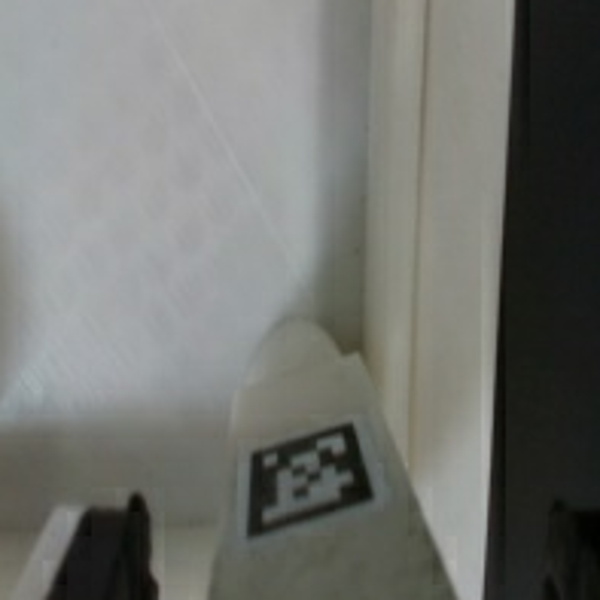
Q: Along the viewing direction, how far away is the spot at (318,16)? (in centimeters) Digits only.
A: 13.2
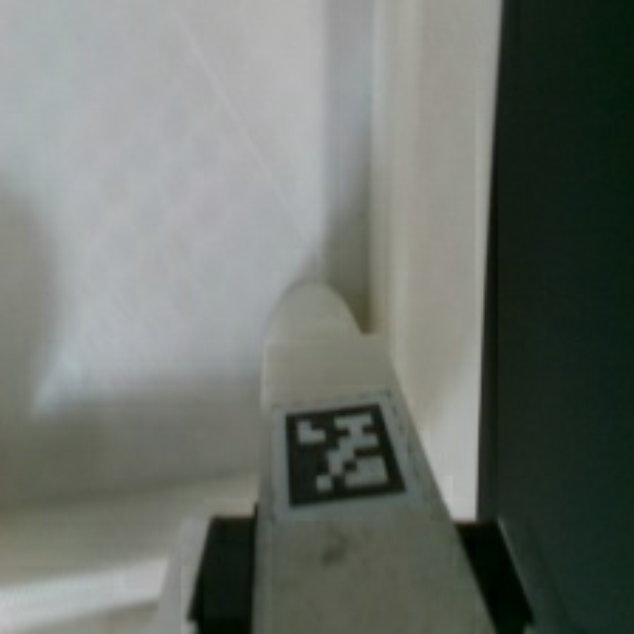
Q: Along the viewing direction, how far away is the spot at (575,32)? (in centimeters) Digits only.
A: 14.6
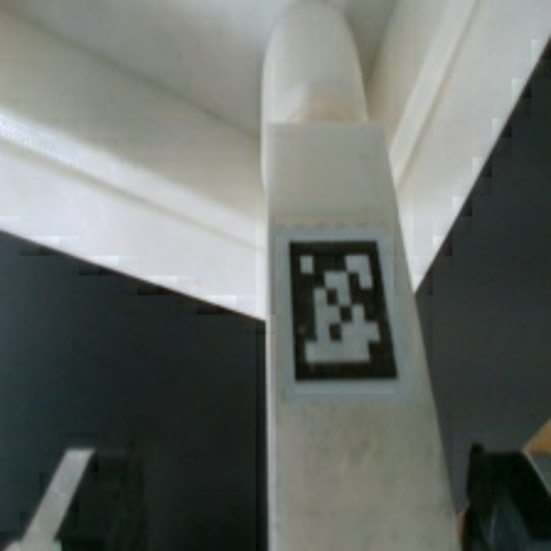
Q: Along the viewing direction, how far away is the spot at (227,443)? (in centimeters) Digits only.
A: 24.7
